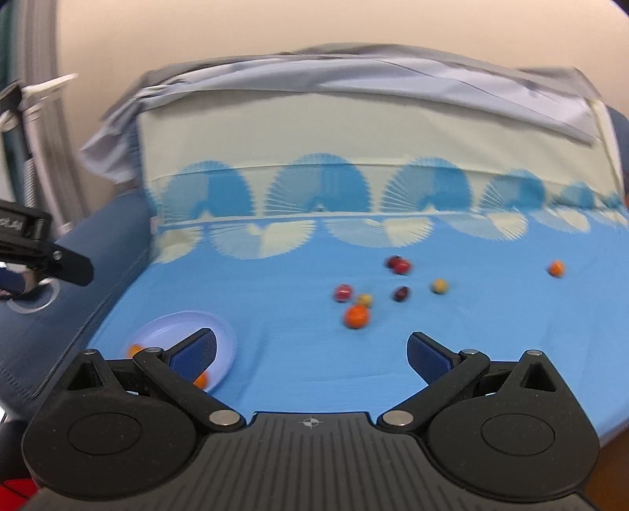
The camera sees the plate at (x=185, y=326) at a depth of 465 mm.
Of the larger orange at (x=356, y=317) and the spot at pixel (x=453, y=173), the shallower in depth is the larger orange at (x=356, y=317).
The spot at pixel (x=288, y=159) lies at roughly 720 mm from the camera.
From the lens, the spot at pixel (x=432, y=450) is about 45 mm away.
